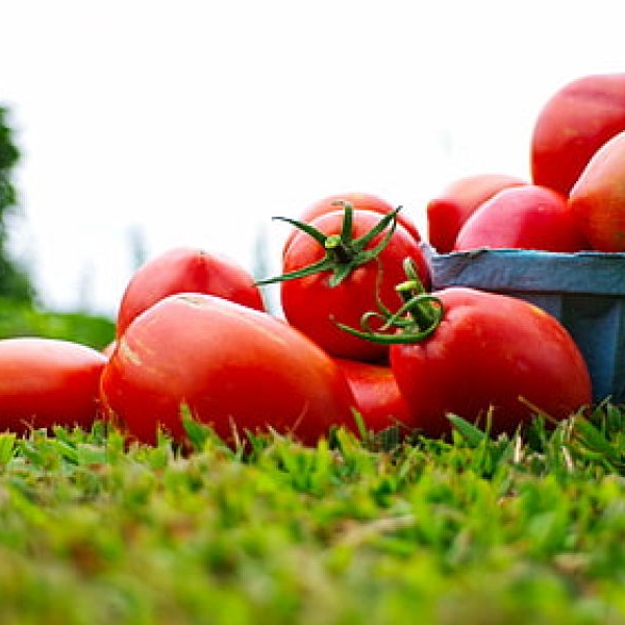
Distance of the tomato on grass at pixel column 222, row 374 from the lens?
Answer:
~47.3 centimeters
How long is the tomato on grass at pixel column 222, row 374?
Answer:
~7.3 centimeters
